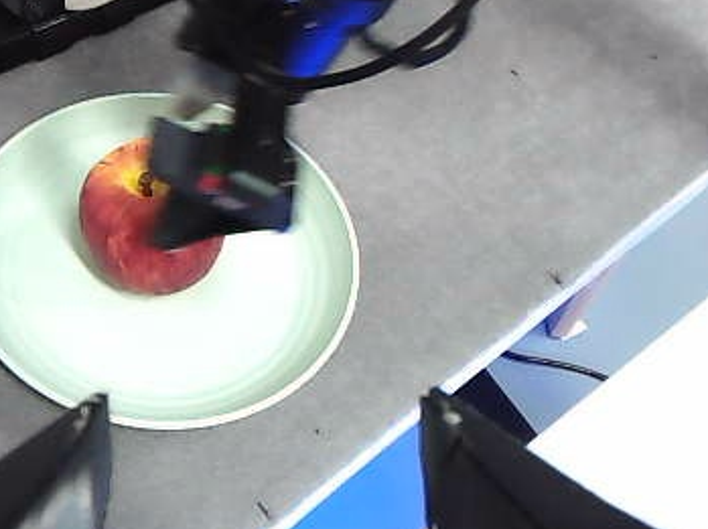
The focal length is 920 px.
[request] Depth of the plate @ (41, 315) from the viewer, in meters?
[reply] 0.435 m, roughly.
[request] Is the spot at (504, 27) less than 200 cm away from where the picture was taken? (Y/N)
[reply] Y
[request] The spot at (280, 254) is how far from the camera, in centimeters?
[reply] Looks like 48.6 cm.
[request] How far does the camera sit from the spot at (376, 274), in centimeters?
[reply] Estimated at 50.5 cm.
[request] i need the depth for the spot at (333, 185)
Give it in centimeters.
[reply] Around 53.2 cm.
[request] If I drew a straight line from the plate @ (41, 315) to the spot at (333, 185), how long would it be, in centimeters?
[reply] Just about 18.4 cm.
